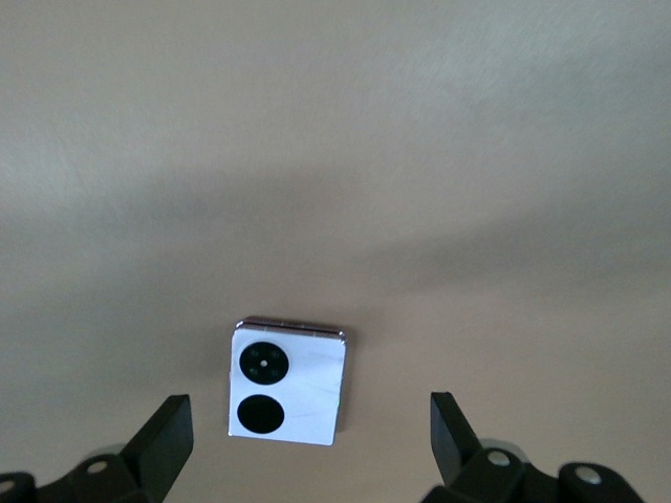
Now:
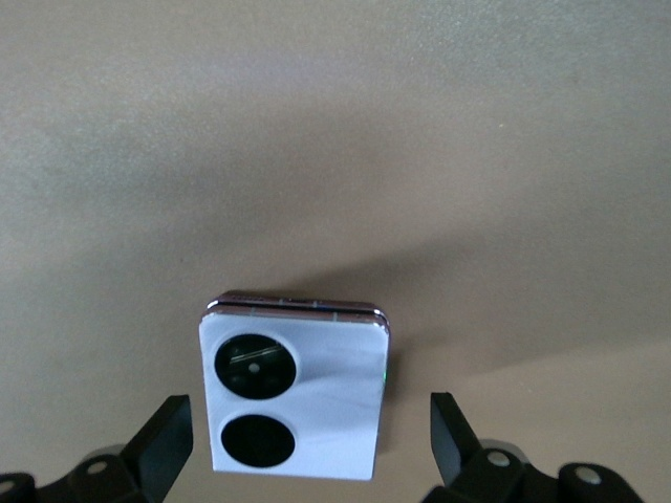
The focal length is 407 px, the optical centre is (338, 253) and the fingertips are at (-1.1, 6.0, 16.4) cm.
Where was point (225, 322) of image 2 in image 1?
[249, 334]
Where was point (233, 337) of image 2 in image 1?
[252, 343]
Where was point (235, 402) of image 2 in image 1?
[249, 386]
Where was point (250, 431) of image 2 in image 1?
[256, 406]
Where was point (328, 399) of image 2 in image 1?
[307, 386]
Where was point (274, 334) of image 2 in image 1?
[277, 343]
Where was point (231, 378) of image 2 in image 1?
[248, 369]
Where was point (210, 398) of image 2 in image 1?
[233, 383]
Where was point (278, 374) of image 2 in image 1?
[277, 368]
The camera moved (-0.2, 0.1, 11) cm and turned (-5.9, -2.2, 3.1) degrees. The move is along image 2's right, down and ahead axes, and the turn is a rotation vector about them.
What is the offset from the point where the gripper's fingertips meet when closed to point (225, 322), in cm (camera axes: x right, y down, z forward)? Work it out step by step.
Match in image 1: (249, 334)
Lens distortion: small
With the camera's turn undone = (249, 334) rotated by (5.9, 2.2, -3.1) degrees = (270, 295)
Parallax in x = 270 - 225 = 45 px
Pixels from centre = 270 - 338 = -68 px
Depth = (focal length * move right - pixels from centre * move ahead) / parallax = (407 * (-0.2) - (-68) * 11) / 45 = (-81.4 - (-748)) / 45 = 666.6 / 45 = 14.8 cm
Right of the camera = (x - centre x) * depth / focal length = (225 - 338) * 14.8 / 407 = -4.1 cm
Down from the camera = (y - centre y) * depth / focal length = (322 - 253) * 14.8 / 407 = 2.5 cm
Offset = (right, down, depth) - fingertips = (-4.1, 2.5, 14.8) - (-1.1, 6.0, 16.4) = (-3.0, -3.5, -1.6) cm
Between the fingers? no
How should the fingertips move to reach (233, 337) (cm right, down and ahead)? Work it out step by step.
Match in image 1: (252, 343)
Lens distortion: small
With the camera's turn undone = (252, 343) rotated by (5.9, 2.2, -3.1) degrees = (273, 303)
Parallax in x = 273 - 233 = 40 px
Pixels from centre = 273 - 338 = -65 px
Depth = (focal length * move right - pixels from centre * move ahead) / parallax = (407 * (-0.2) - (-65) * 11) / 40 = (-81.4 - (-715)) / 40 = 633.6 / 40 = 15.8 cm
Right of the camera = (x - centre x) * depth / focal length = (233 - 338) * 15.8 / 407 = -4.1 cm
Down from the camera = (y - centre y) * depth / focal length = (337 - 253) * 15.8 / 407 = 3.3 cm
Offset = (right, down, depth) - fingertips = (-4.1, 3.3, 15.8) - (-1.1, 6.0, 16.4) = (-3.0, -2.7, -0.6) cm
Between the fingers? no
